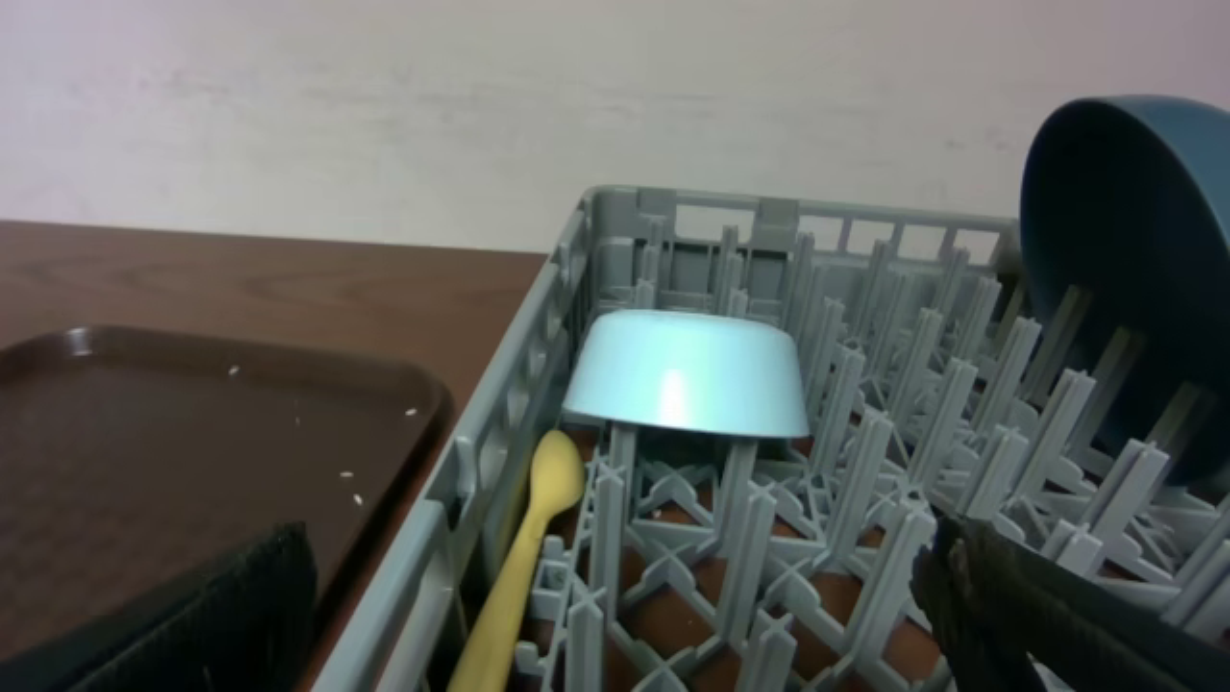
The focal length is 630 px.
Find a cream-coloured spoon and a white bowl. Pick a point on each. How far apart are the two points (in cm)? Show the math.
Cream-coloured spoon: pixel (558, 469), depth ≈ 30.2 cm
White bowl: pixel (681, 371), depth ≈ 25.4 cm
Gap across the image ≈ 7.3 cm
Depth gap = 30.2 − 25.4 = 4.8 cm
Total distance = √(gap across the image² + depth gap²) = √(7.3² + 4.8²) = 8.7 cm
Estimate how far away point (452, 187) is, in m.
0.589
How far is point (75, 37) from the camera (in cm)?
54.4
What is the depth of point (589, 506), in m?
0.308
